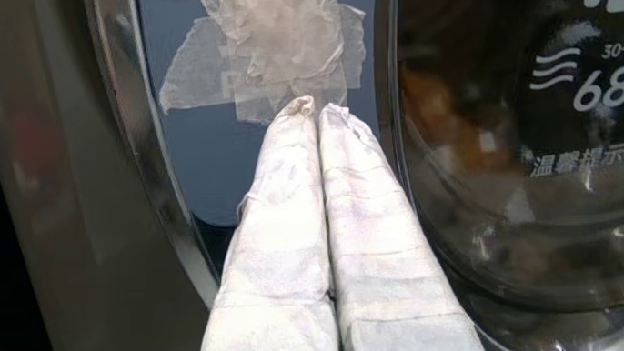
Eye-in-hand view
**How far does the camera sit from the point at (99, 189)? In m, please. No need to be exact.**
That's 0.27 m.

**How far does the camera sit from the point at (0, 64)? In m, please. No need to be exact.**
That's 0.24 m.

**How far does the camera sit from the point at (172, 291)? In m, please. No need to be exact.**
That's 0.30 m.

